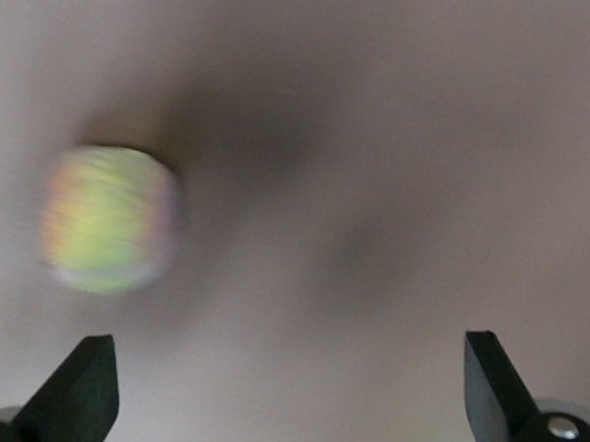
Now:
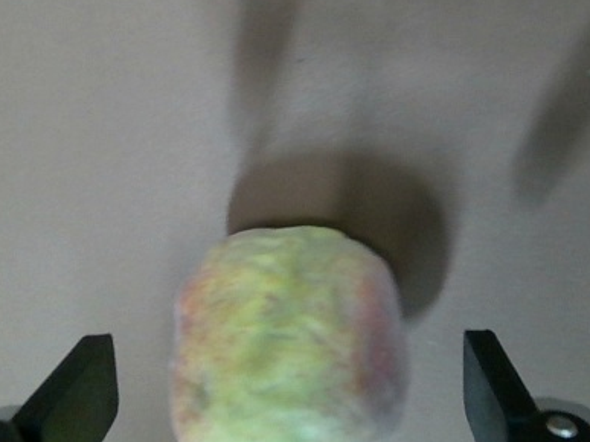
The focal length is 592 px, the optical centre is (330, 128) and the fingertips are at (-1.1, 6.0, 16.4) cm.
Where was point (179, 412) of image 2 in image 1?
[44, 237]
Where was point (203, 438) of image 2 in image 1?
[55, 252]
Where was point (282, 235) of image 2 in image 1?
[112, 160]
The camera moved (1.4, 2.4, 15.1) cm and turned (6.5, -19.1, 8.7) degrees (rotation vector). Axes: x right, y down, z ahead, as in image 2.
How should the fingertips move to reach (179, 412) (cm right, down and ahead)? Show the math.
Match in image 1: (44, 237)
Lens distortion: small
With the camera's turn undone = (44, 237) rotated by (-6.5, 19.1, -8.7) degrees = (278, 321)
Parallax in x = 278 - 179 = 99 px
Pixels from centre = 278 - 330 = -52 px
Depth = (focal length × move right - pixels from centre × move ahead) / parallax = (592 × 1.4 - (-52) × 15.1) / 99 = (828.8 - (-785.2)) / 99 = 1614 / 99 = 16.3 cm
Right of the camera = (x - centre x) × depth / focal length = (179 - 330) × 16.3 / 592 = -4.2 cm
Down from the camera = (y - centre y) × depth / focal length = (412 - 128) × 16.3 / 592 = 7.8 cm
From the fingertips = (right, down, depth) - fingertips = (-4.2, 7.8, 16.3) - (-1.1, 6.0, 16.4) = (-3.1, 1.8, -0.1) cm
If I closed now, would that point be between the fingertips? no
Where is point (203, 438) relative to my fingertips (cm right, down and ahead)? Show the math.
Match in image 1: (55, 252)
Lens distortion: small
With the camera's turn undone = (55, 252) rotated by (-6.5, 19.1, -8.7) degrees = (289, 335)
Parallax in y = 335 - 438 = -103 px
Pixels from centre = 335 - 128 = 207 px
Depth = (focal length × move down - pixels from centre × move ahead) / parallax = (592 × 2.4 - 207 × 15.1) / (-103) = (1420.8 - 3125.7) / (-103) = -1704.9 / (-103) = 16.6 cm
Right of the camera = (x - centre x) × depth / focal length = (203 - 330) × 16.6 / 592 = -3.6 cm
Down from the camera = (y - centre y) × depth / focal length = (438 - 128) × 16.6 / 592 = 8.7 cm
From the fingertips = (right, down, depth) - fingertips = (-3.6, 8.7, 16.6) - (-1.1, 6.0, 16.4) = (-2.5, 2.7, 0.2) cm
If I closed now, would that point be between the fingertips? no
